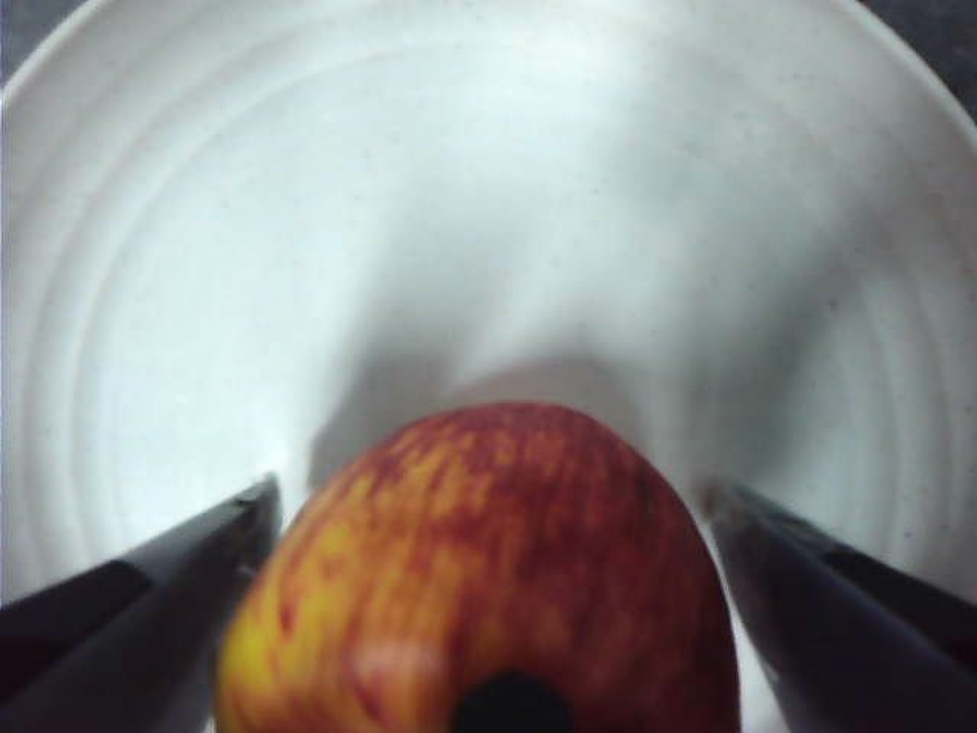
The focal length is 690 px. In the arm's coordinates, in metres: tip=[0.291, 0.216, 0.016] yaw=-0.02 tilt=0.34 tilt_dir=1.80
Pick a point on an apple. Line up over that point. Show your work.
Apple: pixel (489, 565)
Where the gripper would land: (500, 497)
Offset right in the picture ≈ 0.003 m
Offset up in the picture ≈ 0.006 m (measured in the arm's xy plane; from this camera angle, the point appears below the landing spot)
Picture right, in the arm's axes = (cos(yaw), sin(yaw)) = (cos(-0.02), sin(-0.02)) = (1.000, -0.020)
Picture up, in the arm's axes = (-sin(yaw), cos(yaw)) = (0.020, 1.000)
Move = offset right × picture right + offset up × picture up = 0.003 × (1.000, -0.020) + 0.006 × (0.020, 1.000) = (0.003, 0.006) m
Target = tip + move = (0.291, 0.216) + (0.003, 0.006) = (0.294, 0.222) m
Length of the move = √(0.003² + 0.006²) = 0.007 m
Already lined up (within 0.02 m)? 0.007 < 0.02, so yes
